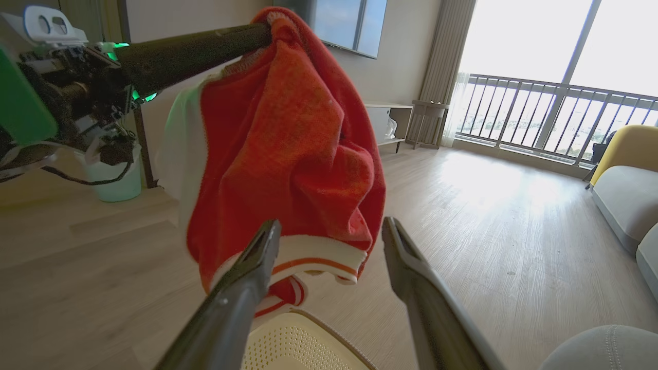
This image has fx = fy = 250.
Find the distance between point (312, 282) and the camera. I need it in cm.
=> It's about 81.3 centimeters away.
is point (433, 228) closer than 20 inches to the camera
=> No.
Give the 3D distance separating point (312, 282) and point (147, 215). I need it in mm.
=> About 818 millimeters.
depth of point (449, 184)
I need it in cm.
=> Maybe 181.0 centimeters.
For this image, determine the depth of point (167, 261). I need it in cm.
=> Around 83.8 centimeters.
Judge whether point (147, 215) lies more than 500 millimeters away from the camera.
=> Yes.
